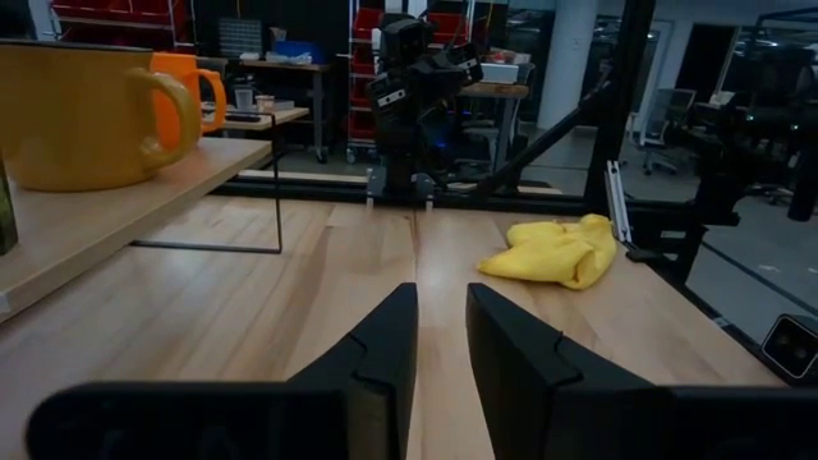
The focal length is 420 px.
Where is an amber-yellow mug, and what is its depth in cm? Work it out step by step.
Pixel: (81, 146)
Edge pixels: (99, 46), (99, 188)
Apparent size = 188 − 46 = 142 px
True size ≈ 9.5 cm
Distance from the camera = focal length × true size ÷ apparent size = 420 × 9.5 ÷ 142 = 28.1 cm
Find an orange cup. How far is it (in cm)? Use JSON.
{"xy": [174, 64], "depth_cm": 41.0}
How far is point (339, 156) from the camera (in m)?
4.037
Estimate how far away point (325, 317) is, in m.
0.432
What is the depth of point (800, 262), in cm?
280.1
